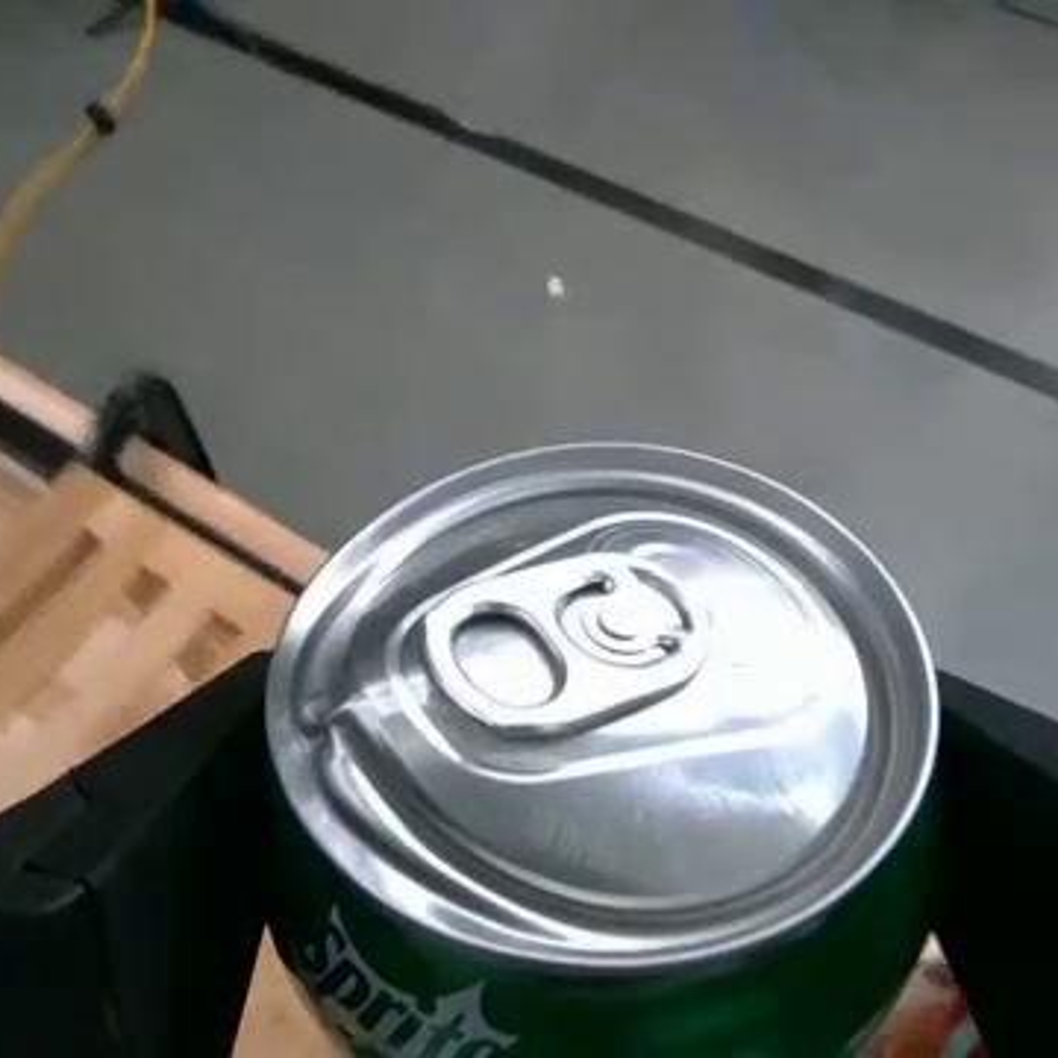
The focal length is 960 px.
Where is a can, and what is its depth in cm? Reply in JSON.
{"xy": [603, 715], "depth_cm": 7.8}
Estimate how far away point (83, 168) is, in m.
1.915
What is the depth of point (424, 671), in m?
0.081
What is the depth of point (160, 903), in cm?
6.9
